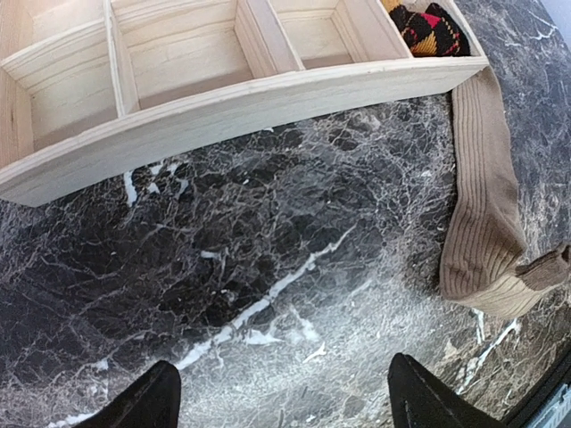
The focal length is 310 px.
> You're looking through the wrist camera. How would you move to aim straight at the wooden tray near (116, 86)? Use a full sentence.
The gripper is lined up with the wooden tray once it moves 72mm to the left and 92mm up.
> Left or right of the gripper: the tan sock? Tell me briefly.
The tan sock is positioned to the gripper's right.
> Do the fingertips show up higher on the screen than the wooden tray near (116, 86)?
No.
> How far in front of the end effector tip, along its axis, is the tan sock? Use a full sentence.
The tan sock lies ahead of the gripper tips, along the gripper axis, by 93mm.
